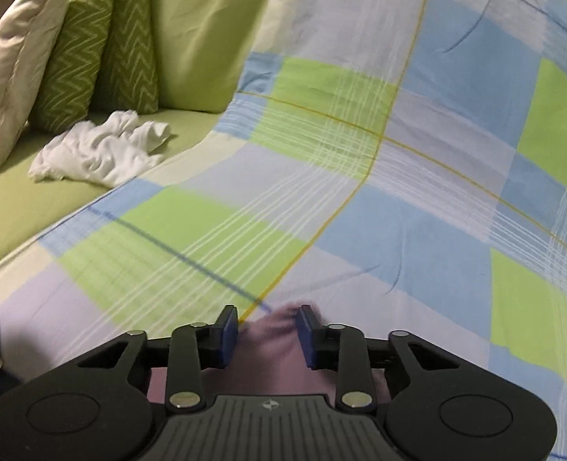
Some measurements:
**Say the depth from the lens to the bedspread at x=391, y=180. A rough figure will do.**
The bedspread at x=391, y=180 sits about 34 cm away.

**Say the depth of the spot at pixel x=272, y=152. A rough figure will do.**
The spot at pixel x=272, y=152 sits about 38 cm away.

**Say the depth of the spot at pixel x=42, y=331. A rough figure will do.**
The spot at pixel x=42, y=331 sits about 14 cm away.

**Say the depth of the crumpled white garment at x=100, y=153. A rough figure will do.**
The crumpled white garment at x=100, y=153 sits about 34 cm away.

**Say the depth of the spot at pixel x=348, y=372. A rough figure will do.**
The spot at pixel x=348, y=372 sits about 7 cm away.

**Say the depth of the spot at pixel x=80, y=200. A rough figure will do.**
The spot at pixel x=80, y=200 sits about 30 cm away.

